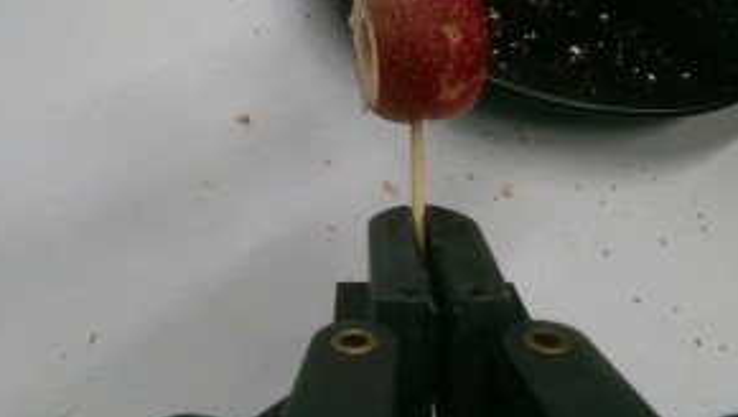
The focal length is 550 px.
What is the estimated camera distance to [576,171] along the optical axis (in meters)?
0.191

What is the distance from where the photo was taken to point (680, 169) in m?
0.199

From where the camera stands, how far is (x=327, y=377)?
64 millimetres

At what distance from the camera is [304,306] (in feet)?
0.482

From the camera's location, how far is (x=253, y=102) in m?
0.190

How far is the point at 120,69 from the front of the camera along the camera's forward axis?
7.53 inches

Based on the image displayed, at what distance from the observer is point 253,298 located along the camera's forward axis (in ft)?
0.480

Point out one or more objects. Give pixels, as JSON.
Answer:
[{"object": "thin wooden skewer", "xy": [416, 176]}]

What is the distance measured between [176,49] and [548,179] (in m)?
0.140

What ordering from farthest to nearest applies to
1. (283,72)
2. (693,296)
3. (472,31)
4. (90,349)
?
(283,72)
(693,296)
(90,349)
(472,31)

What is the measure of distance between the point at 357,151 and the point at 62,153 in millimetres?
91

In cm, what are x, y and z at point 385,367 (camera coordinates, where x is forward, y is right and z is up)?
(6.6, 0.2, -1.9)

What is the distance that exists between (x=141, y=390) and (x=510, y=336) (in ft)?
0.314

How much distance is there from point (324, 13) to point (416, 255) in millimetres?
164

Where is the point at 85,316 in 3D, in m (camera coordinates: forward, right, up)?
(0.137, -0.072, -0.027)

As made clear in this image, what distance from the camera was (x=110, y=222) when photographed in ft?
0.507

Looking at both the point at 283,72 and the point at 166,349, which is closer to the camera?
the point at 166,349

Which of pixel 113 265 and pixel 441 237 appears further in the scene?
pixel 113 265
